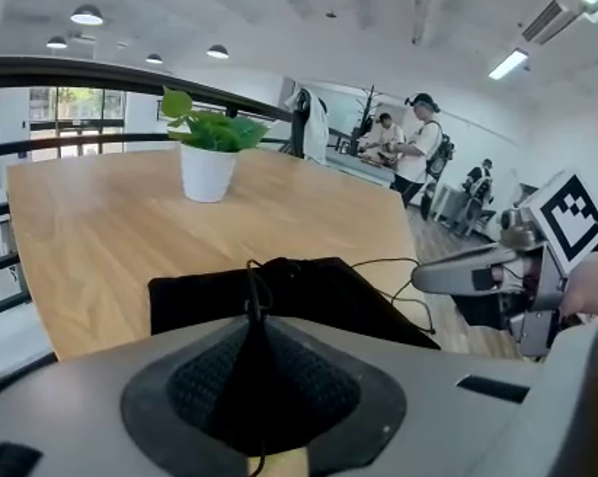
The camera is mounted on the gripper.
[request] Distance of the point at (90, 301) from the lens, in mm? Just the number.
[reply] 136
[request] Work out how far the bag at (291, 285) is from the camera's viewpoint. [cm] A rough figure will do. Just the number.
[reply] 23
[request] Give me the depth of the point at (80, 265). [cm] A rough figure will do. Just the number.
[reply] 16
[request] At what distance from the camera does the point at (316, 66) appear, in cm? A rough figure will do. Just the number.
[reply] 418
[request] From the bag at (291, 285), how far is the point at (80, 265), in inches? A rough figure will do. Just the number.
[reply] 9
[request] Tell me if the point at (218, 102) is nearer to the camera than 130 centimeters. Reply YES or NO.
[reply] YES
